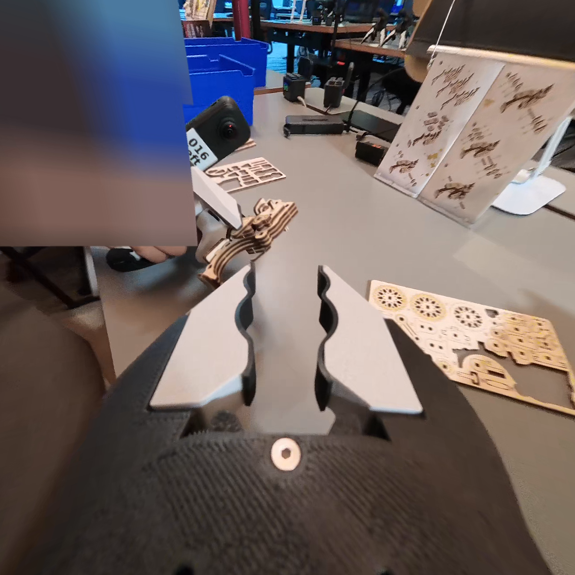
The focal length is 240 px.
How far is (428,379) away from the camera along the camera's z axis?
70 mm

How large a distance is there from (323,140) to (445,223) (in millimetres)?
331

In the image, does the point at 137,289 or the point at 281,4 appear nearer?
the point at 137,289

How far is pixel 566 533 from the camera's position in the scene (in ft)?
0.456

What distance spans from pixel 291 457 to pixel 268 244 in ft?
0.434

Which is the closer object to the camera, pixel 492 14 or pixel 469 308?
pixel 469 308

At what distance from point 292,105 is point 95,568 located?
0.874 m

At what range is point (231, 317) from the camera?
92 mm

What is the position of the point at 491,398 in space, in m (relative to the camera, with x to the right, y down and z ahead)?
(0.158, 0.086, 0.186)

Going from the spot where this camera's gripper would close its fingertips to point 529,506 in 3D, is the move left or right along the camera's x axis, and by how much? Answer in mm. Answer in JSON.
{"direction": "right", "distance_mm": 147}

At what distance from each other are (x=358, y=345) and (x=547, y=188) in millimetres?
541

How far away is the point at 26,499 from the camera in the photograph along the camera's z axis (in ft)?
0.484

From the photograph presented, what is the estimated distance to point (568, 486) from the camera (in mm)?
153

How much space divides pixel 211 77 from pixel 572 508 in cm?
71.0

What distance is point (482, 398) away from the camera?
0.186 m

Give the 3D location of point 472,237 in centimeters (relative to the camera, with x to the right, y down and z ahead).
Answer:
(24.3, -6.6, 31.7)

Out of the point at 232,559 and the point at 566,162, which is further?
the point at 566,162

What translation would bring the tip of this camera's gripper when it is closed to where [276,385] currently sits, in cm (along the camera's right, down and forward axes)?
(-0.9, 9.2, 3.9)

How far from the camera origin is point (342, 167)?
0.443 meters

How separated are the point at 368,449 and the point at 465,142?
1.355ft

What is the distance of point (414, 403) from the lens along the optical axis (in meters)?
0.064

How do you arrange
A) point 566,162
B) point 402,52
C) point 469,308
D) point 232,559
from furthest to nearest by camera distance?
1. point 566,162
2. point 402,52
3. point 469,308
4. point 232,559

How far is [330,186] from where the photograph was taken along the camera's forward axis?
0.398m

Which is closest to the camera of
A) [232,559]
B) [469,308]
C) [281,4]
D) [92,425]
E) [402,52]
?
[232,559]

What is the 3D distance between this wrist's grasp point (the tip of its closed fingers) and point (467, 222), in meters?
0.310

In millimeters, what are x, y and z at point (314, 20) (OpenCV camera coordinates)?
(220, -2212, 1998)

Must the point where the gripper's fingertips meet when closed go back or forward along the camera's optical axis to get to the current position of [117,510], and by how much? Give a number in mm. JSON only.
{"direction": "back", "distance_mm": 110}
